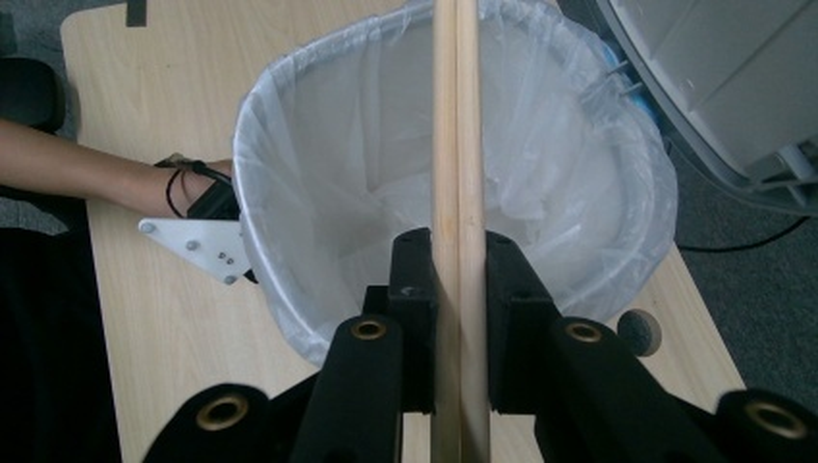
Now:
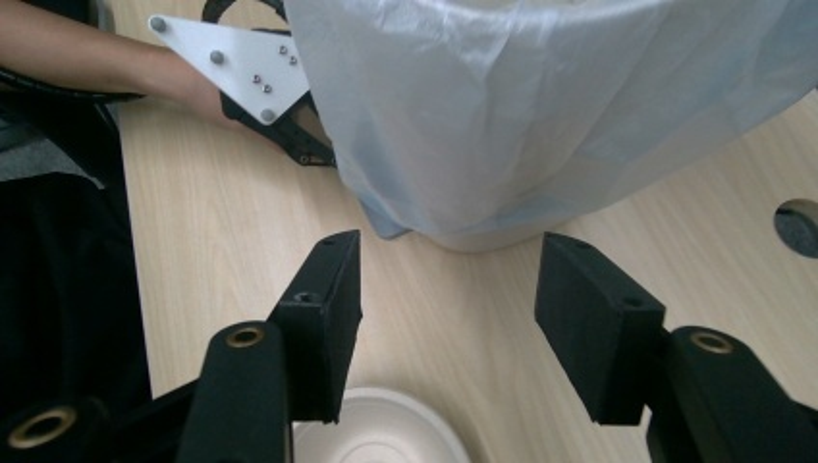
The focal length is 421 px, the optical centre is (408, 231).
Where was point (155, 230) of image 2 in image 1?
[123, 312]
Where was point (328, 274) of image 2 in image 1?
on the gripper
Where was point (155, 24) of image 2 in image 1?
[145, 229]
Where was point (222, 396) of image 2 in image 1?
on the gripper
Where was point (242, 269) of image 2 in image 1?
[201, 351]
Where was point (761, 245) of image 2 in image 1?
hidden
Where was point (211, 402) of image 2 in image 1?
on the gripper
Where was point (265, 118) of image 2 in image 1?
[228, 281]
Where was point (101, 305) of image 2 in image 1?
[70, 371]
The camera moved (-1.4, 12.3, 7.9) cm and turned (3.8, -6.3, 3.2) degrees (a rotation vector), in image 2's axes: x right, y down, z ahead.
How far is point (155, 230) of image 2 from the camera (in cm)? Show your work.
Same point in image 1: (123, 312)
Lens distortion: small
With the camera's turn undone = (123, 312) rotated by (-3.8, 6.3, -3.2) degrees = (188, 349)
Shift in y = 349 - 230 = 119 px
Pixels from centre = 349 - 231 = 118 px
Depth = (focal length * move down - pixels from centre * move ahead) / shift = (421 * 12.3 - 118 * 7.9) / 119 = (5178.3 - 932.2) / 119 = 4246.1 / 119 = 35.7 cm
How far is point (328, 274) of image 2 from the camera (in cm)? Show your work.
Same point in image 1: it moves with the camera, so can't triangulate
Estimated depth ~ 8.3 cm
